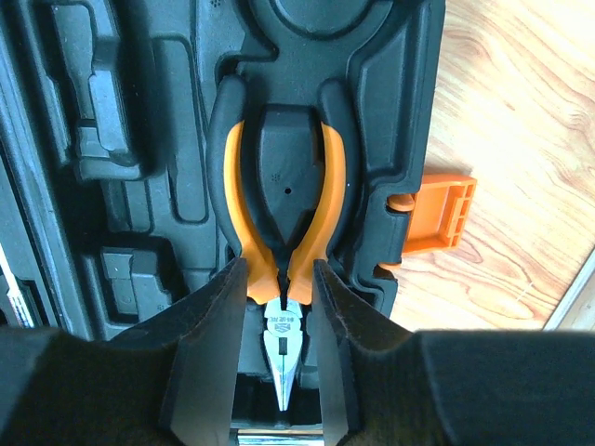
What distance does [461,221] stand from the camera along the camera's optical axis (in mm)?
168

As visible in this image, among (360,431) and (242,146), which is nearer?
(360,431)

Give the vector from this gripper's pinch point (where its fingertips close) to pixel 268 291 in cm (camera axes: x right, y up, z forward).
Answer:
(-0.5, -1.1, 0.8)

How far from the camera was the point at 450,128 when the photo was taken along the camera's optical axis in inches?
6.16

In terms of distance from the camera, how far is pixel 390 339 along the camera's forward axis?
71 millimetres

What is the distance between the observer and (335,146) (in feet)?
0.43

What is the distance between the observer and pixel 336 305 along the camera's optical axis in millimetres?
94

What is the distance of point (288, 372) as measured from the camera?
181mm

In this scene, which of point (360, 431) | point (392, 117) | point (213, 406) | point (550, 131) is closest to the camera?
point (360, 431)

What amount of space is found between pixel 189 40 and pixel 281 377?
6.22 inches

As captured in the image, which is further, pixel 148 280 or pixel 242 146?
pixel 148 280

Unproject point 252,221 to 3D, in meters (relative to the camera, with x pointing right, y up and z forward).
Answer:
(-0.018, 0.000, 0.152)

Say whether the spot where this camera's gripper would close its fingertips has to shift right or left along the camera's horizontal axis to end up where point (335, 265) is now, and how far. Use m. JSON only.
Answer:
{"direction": "right", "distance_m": 0.024}

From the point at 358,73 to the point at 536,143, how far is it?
93 millimetres

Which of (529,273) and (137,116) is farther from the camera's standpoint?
(529,273)

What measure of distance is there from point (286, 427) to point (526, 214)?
0.17 meters

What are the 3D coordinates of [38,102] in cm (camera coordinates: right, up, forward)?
(-9.3, 4.3, 12.9)

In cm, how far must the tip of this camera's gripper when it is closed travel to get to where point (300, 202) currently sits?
2.9

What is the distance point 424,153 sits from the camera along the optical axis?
0.13 m

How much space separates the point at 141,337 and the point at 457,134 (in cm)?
14.7

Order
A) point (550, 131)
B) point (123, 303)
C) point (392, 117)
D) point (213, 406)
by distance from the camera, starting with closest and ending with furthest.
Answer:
1. point (213, 406)
2. point (392, 117)
3. point (550, 131)
4. point (123, 303)

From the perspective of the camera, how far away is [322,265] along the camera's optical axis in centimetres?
13.4

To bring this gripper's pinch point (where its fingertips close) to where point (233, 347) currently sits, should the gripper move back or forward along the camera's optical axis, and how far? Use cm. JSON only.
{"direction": "back", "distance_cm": 3.5}

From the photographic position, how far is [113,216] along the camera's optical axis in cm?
17.4

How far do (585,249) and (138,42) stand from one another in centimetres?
22.7

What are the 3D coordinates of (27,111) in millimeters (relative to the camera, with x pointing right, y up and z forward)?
(-96, 39, 128)
